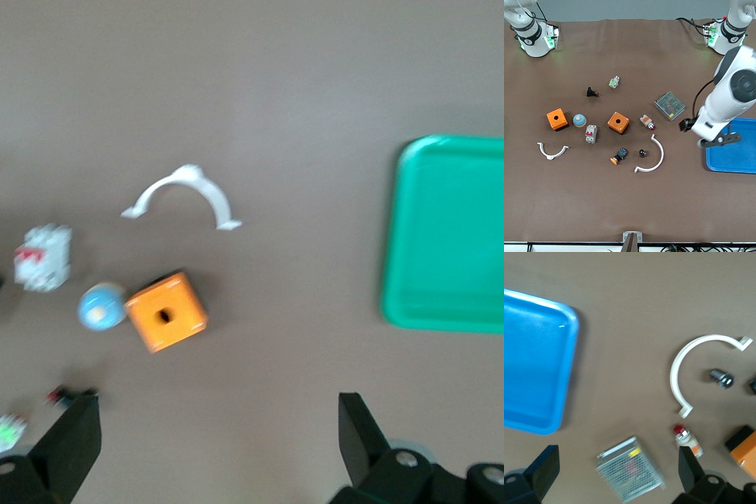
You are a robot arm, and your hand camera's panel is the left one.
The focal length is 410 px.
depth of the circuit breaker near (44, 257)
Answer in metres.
It's about 0.506 m away.
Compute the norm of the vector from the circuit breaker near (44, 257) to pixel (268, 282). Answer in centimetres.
It's about 29.9 cm.
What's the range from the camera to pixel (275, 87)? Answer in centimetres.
Its depth is about 53.0 cm.
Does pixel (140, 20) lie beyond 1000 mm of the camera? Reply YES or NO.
NO
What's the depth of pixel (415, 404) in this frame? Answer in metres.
That's 0.630 m.
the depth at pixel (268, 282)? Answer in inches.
Pixel (268, 282) sits about 23.1 in away.
